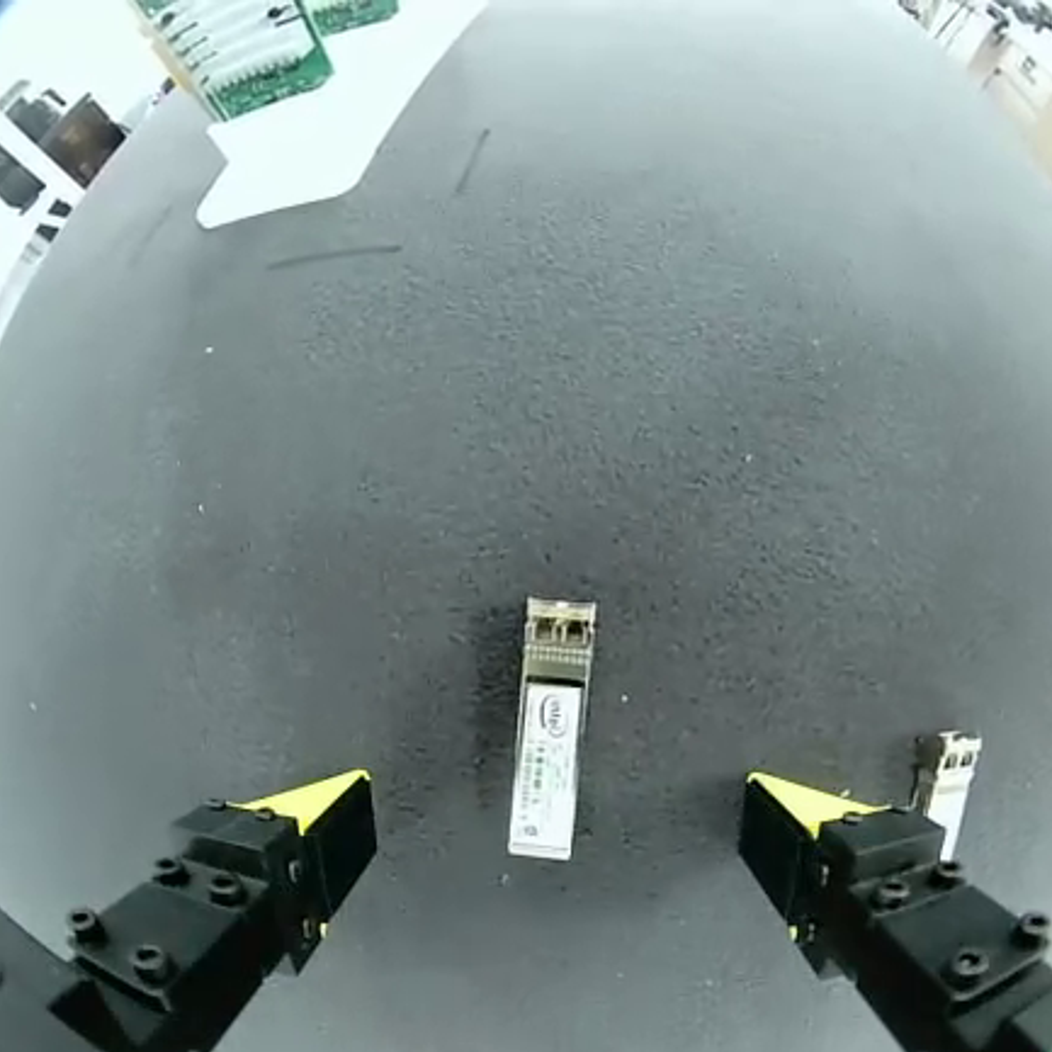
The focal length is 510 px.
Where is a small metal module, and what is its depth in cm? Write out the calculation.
Position in the image: (562, 630)
Edges: (518, 726), (581, 732)
Size in pixels = sqrt((581 - 518)^2 + (732 - 726)^2) = 63 px
True size ≈ 1.3 cm
Depth = focal length * true size / size in pixels = 510 * 1.3 / 63 = 10.5 cm
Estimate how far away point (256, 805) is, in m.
0.07
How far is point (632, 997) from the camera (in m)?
0.10
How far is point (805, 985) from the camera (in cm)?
10.0
